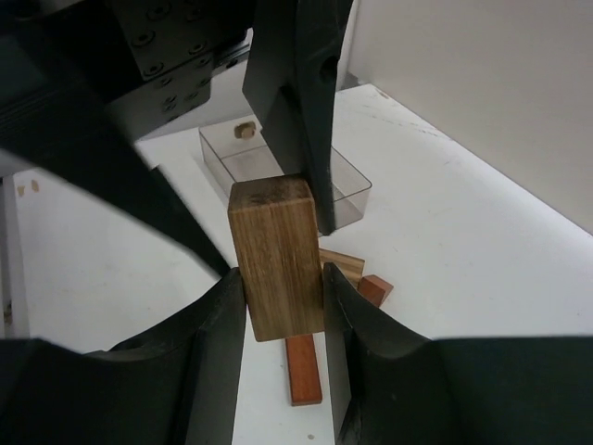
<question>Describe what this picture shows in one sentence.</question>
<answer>A black robotic gripper holds an orange-tan block above a white table, where more brown and reddish blocks lie near a pale open box.</answer>
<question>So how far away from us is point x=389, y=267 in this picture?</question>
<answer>464 mm</answer>
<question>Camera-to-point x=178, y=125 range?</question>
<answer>722 mm</answer>
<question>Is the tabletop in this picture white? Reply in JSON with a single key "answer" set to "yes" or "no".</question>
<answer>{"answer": "yes"}</answer>
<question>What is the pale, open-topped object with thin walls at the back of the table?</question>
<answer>a box or tray</answer>
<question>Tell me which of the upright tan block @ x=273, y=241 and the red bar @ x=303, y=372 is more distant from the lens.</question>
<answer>the red bar</answer>
